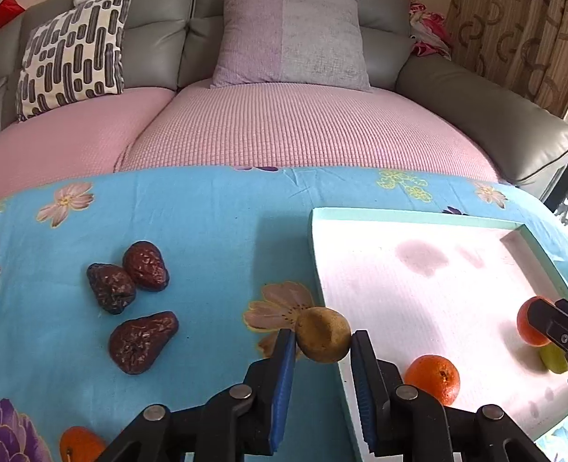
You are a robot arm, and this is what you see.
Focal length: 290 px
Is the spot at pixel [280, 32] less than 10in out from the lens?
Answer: No
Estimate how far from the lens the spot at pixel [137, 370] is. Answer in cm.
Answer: 15.0cm or so.
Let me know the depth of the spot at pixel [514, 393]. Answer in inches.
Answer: It's about 5.8in away.
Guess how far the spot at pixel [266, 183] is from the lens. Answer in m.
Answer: It's 0.323m away.
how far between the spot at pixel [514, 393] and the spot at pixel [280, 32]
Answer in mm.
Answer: Around 800mm, point to point.
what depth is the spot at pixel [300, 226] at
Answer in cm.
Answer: 27.6cm or so.
